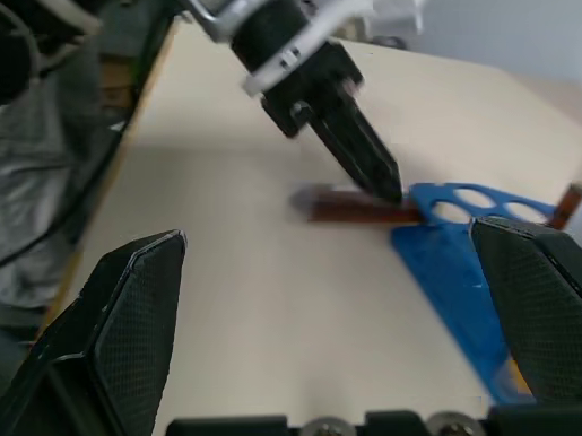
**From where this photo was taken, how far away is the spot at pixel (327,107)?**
268 mm

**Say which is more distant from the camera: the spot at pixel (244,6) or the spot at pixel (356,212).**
The spot at pixel (356,212)

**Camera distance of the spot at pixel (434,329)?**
259 mm

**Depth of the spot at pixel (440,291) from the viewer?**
270 mm

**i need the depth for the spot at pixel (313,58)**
256 mm

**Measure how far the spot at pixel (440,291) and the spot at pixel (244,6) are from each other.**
199 mm

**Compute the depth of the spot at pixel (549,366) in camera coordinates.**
73 mm

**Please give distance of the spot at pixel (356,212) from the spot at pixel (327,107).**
80 mm

